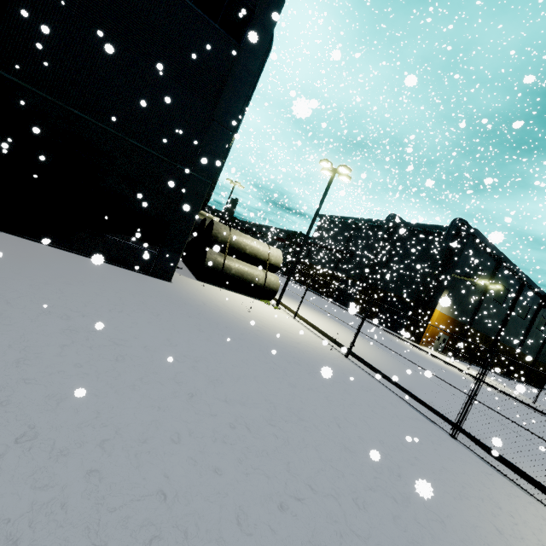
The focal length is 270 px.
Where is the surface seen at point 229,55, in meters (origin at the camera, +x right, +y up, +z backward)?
(-1.89, 9.58, -11.99)

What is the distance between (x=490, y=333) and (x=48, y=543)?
55.4 meters

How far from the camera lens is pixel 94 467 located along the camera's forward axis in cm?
310

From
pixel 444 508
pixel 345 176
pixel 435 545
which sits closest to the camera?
pixel 435 545

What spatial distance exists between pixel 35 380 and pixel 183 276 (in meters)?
11.8

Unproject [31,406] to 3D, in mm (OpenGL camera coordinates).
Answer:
(-3106, -1715, -3506)

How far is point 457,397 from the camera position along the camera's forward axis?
1394cm

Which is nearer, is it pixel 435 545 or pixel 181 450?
pixel 181 450

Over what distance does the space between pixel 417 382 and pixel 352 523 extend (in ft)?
38.0

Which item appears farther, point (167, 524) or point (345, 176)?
point (345, 176)

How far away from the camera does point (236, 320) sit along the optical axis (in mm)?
11414

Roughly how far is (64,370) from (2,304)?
2.52 meters

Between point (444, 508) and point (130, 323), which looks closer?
point (444, 508)

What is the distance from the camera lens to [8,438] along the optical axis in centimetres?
300

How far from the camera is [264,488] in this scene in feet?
12.4

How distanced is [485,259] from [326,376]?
4377 cm

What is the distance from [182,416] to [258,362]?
3.75m

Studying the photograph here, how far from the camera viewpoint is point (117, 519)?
269cm

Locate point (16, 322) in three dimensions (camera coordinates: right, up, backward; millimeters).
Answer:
(-4783, -915, -5094)

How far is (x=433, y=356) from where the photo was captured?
3027cm

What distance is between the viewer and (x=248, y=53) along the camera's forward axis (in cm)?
1212

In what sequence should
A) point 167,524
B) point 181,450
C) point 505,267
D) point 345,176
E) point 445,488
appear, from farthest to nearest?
1. point 505,267
2. point 345,176
3. point 445,488
4. point 181,450
5. point 167,524

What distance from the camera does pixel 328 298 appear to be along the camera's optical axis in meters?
50.6
